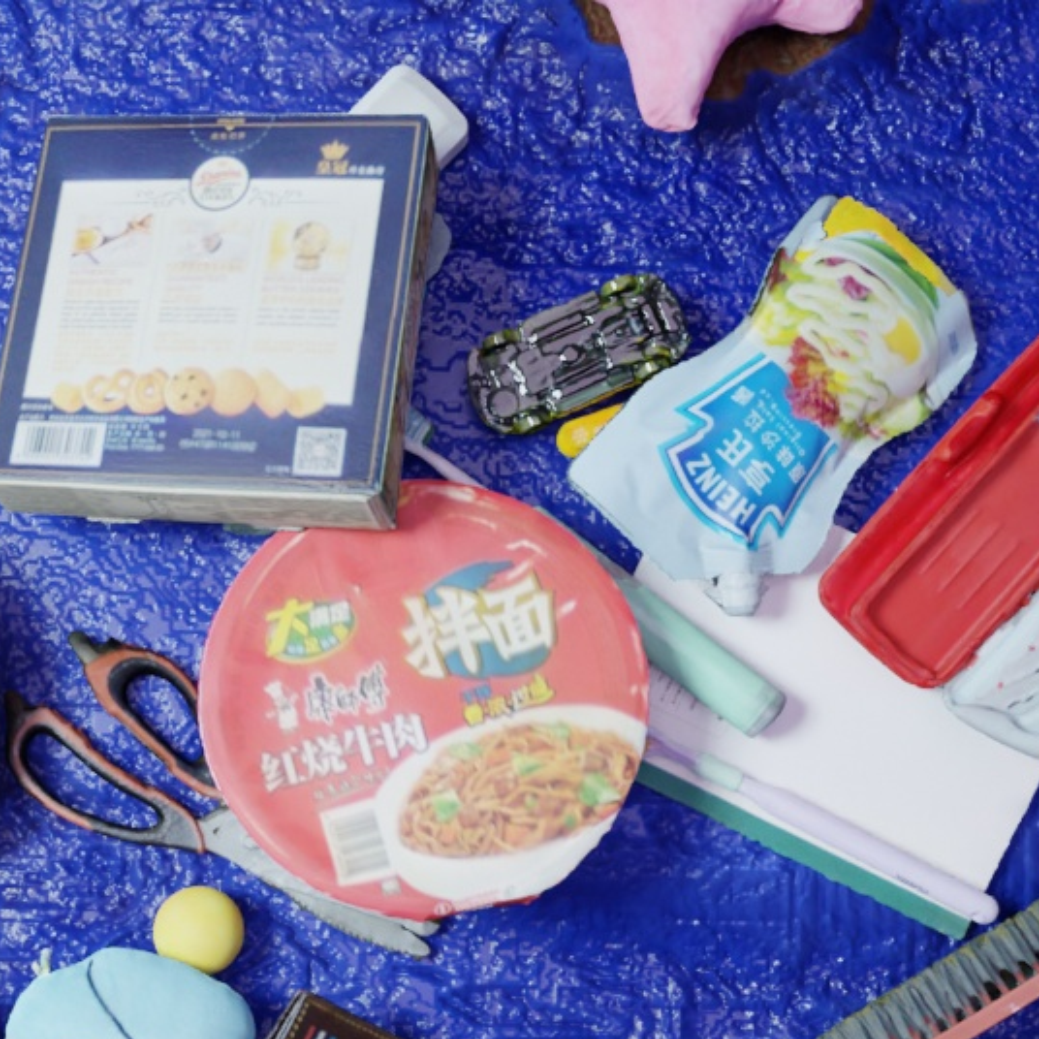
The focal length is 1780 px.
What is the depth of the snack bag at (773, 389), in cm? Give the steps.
Edges: (928, 258), (645, 557)
Actual size across the line of sight ≈ 18.6 cm
Apparent size = √((928 - 645)² + (557 - 258)²) = 412 px
Distance from the camera = focal length · actual size / apparent size = 1780 · 18.6 / 412 = 80.4 cm
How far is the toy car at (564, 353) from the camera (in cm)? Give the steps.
Edges: (472, 402), (681, 308)
Actual size across the line of sight ≈ 10.6 cm
Apparent size = √((681 - 472)² + (402 - 308)²) = 229 px
Distance from the camera = focal length · actual size / apparent size = 1780 · 10.6 / 229 = 82.4 cm
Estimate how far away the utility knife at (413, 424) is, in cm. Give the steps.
Edges: (448, 219), (241, 536)
Actual size across the line of sight ≈ 17.6 cm
Apparent size = √((448 - 241)² + (536 - 219)²) = 379 px
Distance from the camera = focal length · actual size / apparent size = 1780 · 17.6 / 379 = 82.7 cm
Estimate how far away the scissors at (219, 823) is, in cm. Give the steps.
Edges: (6, 754), (436, 927)
Actual size across the line of sight ≈ 21.2 cm
Apparent size = √((436 - 6)² + (927 - 754)²) = 463 px
Distance from the camera = focal length · actual size / apparent size = 1780 · 21.2 / 463 = 81.5 cm
